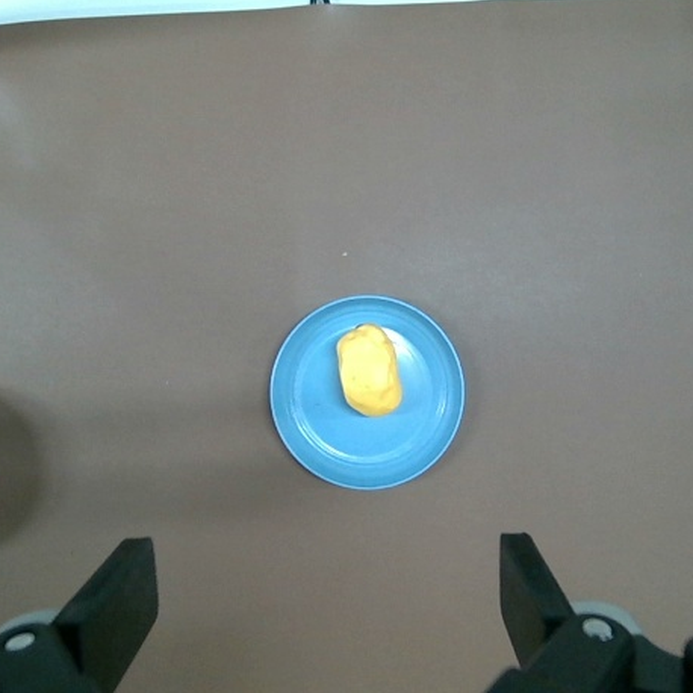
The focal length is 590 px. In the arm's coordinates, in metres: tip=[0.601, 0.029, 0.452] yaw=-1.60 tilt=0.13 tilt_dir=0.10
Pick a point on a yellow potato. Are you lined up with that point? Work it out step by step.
Yellow potato: pixel (365, 351)
Going straight down, the gripper lands at: (359, 398)
Gap right in the picture ~ 0.006 m
Gap up in the picture ~ 0.046 m
Picture right, in the arm's axes = (cos(yaw), sin(yaw)) = (cos(-1.60), sin(-1.60)) = (-0.029, -1.000)
Picture up, in the arm's axes = (-sin(yaw), cos(yaw)) = (1.000, -0.029)
Move = gap right * picture right + gap up * picture up = 0.006 * (-0.029, -1.000) + 0.046 * (1.000, -0.029) = (0.046, -0.007) m
Target = tip + move = (0.601, 0.029) + (0.046, -0.007) = (0.647, 0.022) m
Distance to move = sqrt(0.046**2 + (-0.007)**2) = 0.047 m
Lined up (within 0.02 m)? 0.047 >= 0.02, so no
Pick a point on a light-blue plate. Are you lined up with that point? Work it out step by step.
Light-blue plate: pixel (351, 450)
Going straight down, the gripper lands at: (359, 398)
Gap right in the picture ~ -0.010 m
Gap up in the picture ~ -0.057 m
Picture right, in the arm's axes = (cos(yaw), sin(yaw)) = (cos(-1.60), sin(-1.60)) = (-0.029, -1.000)
Picture up, in the arm's axes = (-sin(yaw), cos(yaw)) = (1.000, -0.029)
Move = gap right * picture right + gap up * picture up = -0.010 * (-0.029, -1.000) + (-0.057) * (1.000, -0.029) = (-0.057, 0.012) m
Target = tip + move = (0.601, 0.029) + (-0.057, 0.012) = (0.544, 0.041) m
Distance to move = sqrt((-0.057)**2 + 0.012**2) = 0.058 m
Lined up (within 0.02 m)? 0.058 >= 0.02, so no
